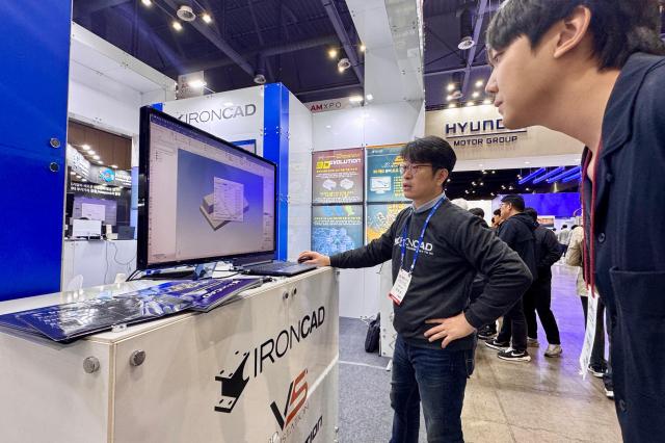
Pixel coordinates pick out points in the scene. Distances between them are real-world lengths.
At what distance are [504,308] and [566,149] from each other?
671cm

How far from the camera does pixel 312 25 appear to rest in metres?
6.72

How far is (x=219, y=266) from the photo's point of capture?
59.9 inches

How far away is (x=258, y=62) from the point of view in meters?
6.95

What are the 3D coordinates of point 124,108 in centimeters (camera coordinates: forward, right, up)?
(605, -396, 214)

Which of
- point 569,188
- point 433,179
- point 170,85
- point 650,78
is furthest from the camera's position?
point 569,188

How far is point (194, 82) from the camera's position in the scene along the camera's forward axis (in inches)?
157

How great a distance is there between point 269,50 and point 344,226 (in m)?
4.76

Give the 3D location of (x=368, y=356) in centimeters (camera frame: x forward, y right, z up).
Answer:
(312, 35, -132)

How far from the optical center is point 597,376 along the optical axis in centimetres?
278

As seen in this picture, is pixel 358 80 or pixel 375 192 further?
pixel 358 80

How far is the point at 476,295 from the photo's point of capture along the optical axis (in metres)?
1.81

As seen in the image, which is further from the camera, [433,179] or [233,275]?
[433,179]

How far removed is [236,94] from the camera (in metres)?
3.44

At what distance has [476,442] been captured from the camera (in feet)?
6.32

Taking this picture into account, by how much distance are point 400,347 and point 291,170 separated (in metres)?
2.91

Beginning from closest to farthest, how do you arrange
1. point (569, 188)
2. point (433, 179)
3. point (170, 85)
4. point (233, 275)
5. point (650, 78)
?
point (650, 78) < point (233, 275) < point (433, 179) < point (170, 85) < point (569, 188)

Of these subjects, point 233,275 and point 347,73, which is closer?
point 233,275

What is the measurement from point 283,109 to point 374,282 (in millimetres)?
2333

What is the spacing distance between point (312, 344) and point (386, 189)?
3054 millimetres

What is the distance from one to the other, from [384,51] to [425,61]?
4.48 meters

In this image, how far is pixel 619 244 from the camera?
0.48 meters

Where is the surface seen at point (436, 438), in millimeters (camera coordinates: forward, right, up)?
(1167, 383, -794)
